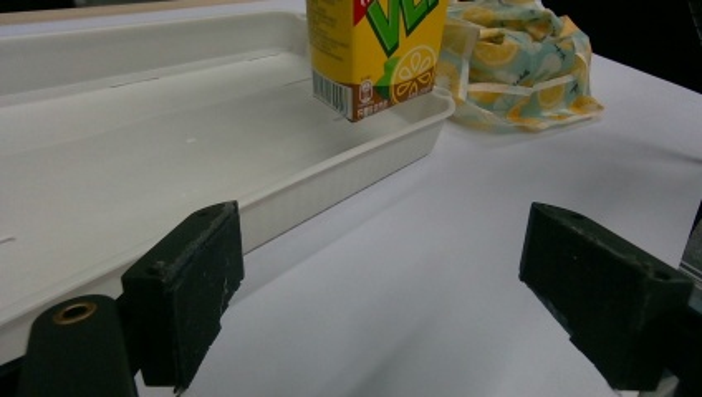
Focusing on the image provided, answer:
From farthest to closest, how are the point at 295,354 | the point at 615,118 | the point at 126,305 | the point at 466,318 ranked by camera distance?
the point at 615,118 > the point at 466,318 > the point at 295,354 > the point at 126,305

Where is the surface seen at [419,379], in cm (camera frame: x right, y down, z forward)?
(3.0, 7.8, 15.5)

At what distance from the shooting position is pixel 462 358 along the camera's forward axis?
6.47 inches

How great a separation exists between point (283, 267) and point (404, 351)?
0.236ft

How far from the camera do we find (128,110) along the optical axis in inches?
10.11

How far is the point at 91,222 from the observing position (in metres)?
0.186

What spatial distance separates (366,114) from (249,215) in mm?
91

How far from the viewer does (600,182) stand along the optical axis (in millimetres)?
287

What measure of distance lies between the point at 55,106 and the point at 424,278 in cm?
27.1

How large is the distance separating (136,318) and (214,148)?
0.627 ft

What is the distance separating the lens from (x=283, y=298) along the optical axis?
173 mm

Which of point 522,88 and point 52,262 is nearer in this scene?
point 52,262

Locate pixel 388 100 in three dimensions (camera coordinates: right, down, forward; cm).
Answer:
(2.2, -5.9, 21.5)

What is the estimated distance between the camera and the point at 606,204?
0.268m

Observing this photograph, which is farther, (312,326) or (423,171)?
(423,171)

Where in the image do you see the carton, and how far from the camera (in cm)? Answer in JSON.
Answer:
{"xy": [376, 50], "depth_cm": 19.1}

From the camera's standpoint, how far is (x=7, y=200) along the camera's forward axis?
0.614ft

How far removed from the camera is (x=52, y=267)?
0.165 m
